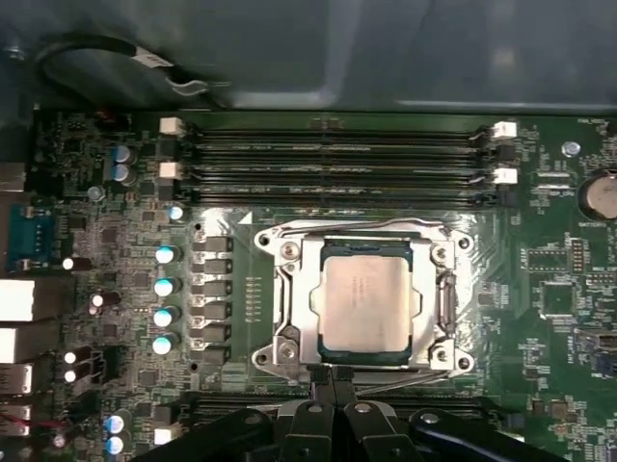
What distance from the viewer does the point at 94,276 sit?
18.2 centimetres

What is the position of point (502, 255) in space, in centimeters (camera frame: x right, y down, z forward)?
(9.3, 1.0, 18.0)

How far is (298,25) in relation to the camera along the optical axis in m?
0.12

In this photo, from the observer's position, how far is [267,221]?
182mm

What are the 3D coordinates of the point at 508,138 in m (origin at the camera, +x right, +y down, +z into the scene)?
(0.089, -0.043, 0.167)

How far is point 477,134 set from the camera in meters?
0.18

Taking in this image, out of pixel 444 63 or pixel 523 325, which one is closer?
pixel 444 63

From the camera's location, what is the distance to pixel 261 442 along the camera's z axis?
4.04 inches

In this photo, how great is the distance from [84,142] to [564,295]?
24.2cm

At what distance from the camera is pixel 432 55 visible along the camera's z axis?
136 millimetres

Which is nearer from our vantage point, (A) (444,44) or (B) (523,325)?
(A) (444,44)

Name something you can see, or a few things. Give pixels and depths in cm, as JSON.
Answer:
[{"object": "green motherboard", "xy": [559, 299], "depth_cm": 17.9}, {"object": "cpu cover", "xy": [290, 299], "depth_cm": 17.6}]

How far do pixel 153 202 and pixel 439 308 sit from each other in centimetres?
14.3

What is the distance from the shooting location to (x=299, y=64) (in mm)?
149

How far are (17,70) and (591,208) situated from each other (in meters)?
0.25

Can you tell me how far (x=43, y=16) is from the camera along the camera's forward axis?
4.68 inches

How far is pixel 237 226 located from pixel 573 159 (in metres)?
0.17
